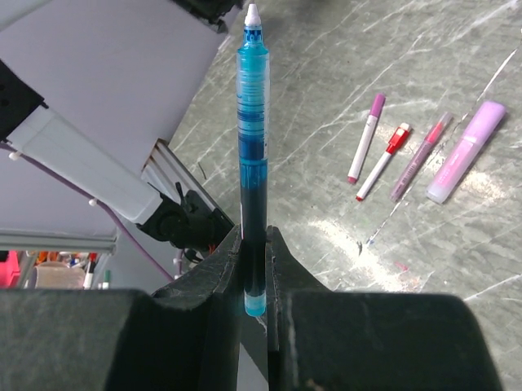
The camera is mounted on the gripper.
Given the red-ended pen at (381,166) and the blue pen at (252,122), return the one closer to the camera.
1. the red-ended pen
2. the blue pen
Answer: 2
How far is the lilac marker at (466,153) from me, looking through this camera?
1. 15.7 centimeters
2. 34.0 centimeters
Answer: 2
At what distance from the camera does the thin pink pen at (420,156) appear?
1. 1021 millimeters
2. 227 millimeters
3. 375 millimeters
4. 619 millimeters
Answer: 3
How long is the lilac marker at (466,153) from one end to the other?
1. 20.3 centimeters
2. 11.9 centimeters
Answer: 2
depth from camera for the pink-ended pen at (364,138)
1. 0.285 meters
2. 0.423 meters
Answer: 2
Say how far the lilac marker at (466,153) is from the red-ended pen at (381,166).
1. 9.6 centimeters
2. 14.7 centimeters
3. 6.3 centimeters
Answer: 1
